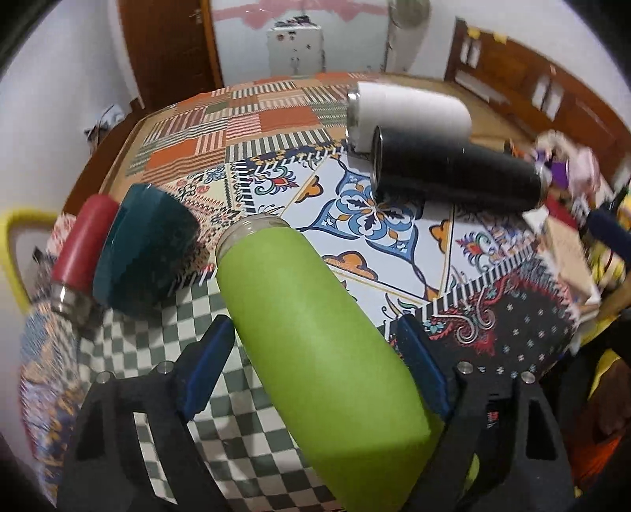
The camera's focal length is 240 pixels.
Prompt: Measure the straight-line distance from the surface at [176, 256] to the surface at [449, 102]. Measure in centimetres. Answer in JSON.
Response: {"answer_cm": 29.7}

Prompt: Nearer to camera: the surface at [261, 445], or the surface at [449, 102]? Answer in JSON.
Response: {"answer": "surface at [261, 445]"}

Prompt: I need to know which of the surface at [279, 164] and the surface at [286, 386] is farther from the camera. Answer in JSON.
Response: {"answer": "surface at [279, 164]"}

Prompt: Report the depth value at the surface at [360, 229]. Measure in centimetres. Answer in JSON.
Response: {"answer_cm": 20.0}

